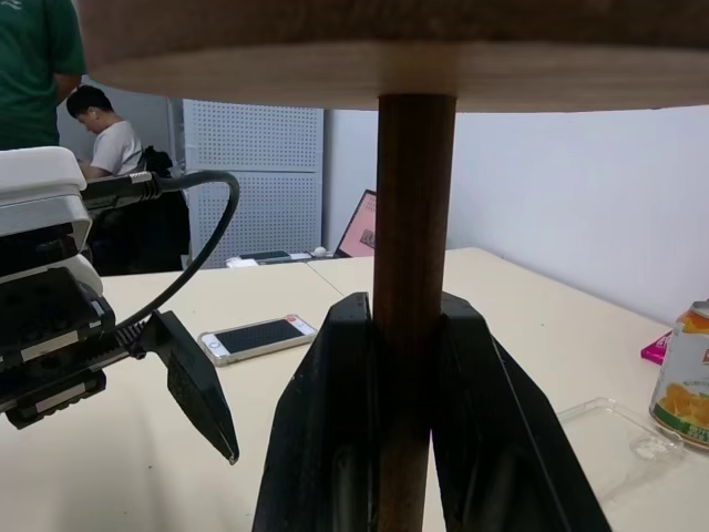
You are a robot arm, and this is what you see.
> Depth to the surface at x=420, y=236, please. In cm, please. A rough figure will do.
Roughly 7 centimetres
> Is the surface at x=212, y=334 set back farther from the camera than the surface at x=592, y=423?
Yes
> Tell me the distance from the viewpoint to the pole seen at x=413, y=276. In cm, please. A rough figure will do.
Roughly 7 centimetres
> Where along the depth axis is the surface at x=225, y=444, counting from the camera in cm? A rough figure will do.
Roughly 17 centimetres
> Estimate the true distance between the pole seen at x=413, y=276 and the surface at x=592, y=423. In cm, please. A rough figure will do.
Roughly 38 centimetres
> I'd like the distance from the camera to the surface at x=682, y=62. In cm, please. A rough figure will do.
Roughly 5 centimetres
